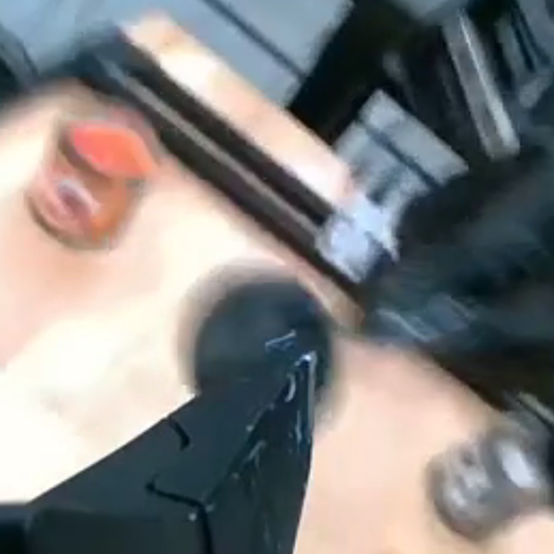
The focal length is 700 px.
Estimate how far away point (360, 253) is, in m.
0.693
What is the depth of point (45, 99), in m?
0.613
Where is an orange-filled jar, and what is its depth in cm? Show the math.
Pixel: (97, 170)
Endpoints: (62, 240), (126, 111)
Size in pixels = √((126 - 62)² + (240 - 111)²) = 144 px
Real size ≈ 11.0 cm
Distance = focal length × real size / size in pixels = 700 × 11.0 / 144 = 53.5 cm
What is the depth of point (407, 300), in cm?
17.3
